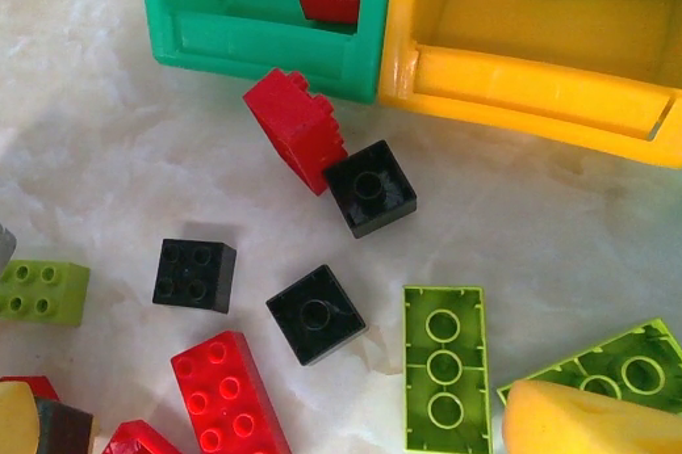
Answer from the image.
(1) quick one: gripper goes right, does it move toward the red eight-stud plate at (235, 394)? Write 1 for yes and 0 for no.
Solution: 0
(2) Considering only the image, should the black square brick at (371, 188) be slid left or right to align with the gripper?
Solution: left
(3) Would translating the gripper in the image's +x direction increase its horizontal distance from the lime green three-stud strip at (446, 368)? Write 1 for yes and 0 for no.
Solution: 0
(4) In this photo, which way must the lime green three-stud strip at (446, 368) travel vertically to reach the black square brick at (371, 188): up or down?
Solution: up
